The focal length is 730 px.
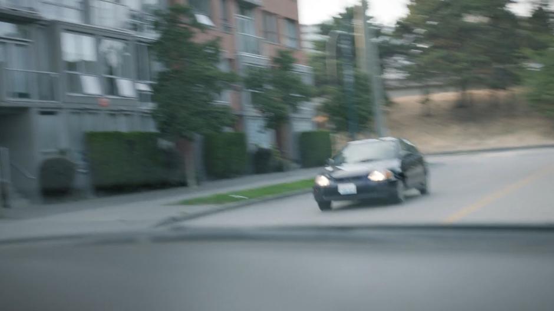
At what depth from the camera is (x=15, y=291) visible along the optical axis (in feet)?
8.80

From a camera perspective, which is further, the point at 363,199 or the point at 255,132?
the point at 255,132

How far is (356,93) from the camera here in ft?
135

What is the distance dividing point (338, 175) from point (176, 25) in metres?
10.4

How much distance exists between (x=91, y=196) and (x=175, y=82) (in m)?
4.54

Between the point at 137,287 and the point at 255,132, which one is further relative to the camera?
the point at 255,132

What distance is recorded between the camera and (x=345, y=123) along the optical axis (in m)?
42.7

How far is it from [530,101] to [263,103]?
30.3 meters

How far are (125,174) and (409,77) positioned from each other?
3922cm

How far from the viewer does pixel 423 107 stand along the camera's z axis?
65812mm

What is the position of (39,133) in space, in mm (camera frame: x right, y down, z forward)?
(-7379, -687, 22844)

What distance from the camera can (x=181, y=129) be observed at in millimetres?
23125

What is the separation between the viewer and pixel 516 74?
55250 millimetres

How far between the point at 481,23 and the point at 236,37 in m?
24.0

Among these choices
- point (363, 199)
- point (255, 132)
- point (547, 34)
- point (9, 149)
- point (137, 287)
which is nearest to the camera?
point (137, 287)

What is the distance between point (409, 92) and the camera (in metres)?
70.4

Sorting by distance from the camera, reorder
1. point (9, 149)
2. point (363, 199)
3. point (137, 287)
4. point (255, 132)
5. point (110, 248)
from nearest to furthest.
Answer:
1. point (137, 287)
2. point (110, 248)
3. point (363, 199)
4. point (9, 149)
5. point (255, 132)

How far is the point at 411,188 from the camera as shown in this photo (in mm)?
16531

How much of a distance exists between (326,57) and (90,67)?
1391 inches

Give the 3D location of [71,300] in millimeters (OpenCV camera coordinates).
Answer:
(-710, 499, 2531)

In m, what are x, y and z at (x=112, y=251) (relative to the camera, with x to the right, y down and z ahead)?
(-0.68, 0.39, 3.02)

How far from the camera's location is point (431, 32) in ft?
184

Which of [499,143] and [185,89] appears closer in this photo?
[185,89]
